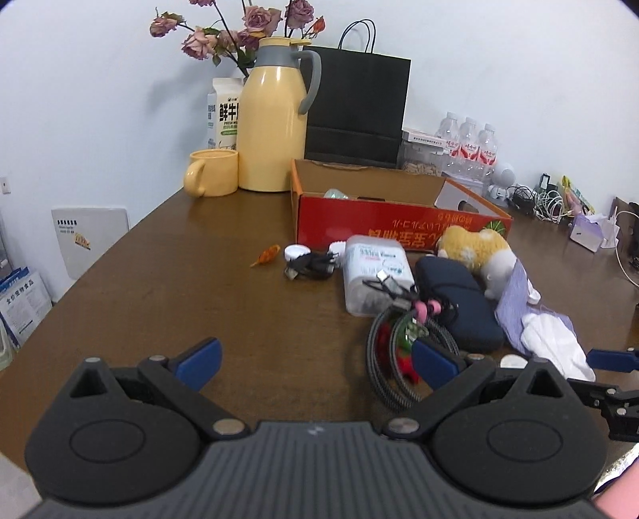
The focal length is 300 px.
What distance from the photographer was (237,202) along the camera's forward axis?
1.673 ft

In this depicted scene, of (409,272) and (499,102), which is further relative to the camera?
(499,102)

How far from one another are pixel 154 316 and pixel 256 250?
0.158 m

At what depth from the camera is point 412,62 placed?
2.094ft

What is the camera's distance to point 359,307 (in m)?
0.269

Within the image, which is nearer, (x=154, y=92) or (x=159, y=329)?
(x=159, y=329)

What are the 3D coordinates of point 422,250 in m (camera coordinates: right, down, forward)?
(0.145, -0.022, 0.396)

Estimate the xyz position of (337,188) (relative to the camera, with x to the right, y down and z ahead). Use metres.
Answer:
(0.040, -0.152, 0.567)

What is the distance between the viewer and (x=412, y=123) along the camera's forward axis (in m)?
0.731

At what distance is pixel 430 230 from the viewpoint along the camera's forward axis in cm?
37.9

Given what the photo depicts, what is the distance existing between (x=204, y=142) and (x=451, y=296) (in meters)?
0.765

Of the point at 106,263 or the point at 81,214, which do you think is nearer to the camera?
the point at 106,263

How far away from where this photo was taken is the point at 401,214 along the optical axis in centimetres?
36.0

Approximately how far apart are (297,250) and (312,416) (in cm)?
20.5

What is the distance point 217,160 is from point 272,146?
0.106 m

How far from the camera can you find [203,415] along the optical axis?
6.3 cm

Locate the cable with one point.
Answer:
[383,359]

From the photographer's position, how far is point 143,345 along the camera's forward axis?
0.213 metres

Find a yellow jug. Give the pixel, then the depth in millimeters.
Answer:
(274, 120), 500 millimeters

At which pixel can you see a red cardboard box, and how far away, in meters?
(399, 224), 0.368 meters
